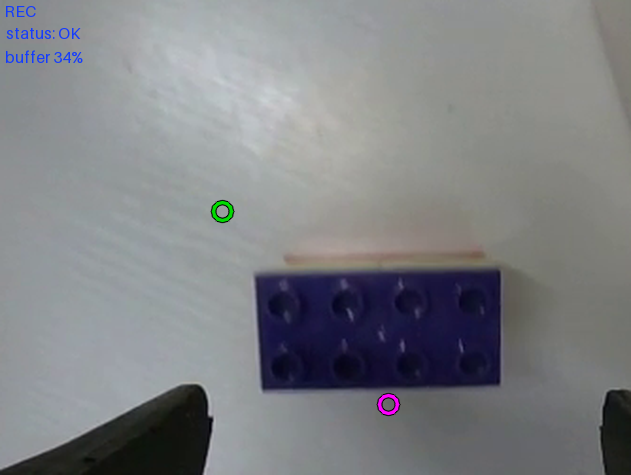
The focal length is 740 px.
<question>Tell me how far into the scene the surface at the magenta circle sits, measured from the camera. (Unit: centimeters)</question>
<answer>23.9</answer>
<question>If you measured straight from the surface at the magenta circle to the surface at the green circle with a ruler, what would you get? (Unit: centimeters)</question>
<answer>8.1</answer>
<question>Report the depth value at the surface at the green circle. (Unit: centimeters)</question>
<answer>24.1</answer>
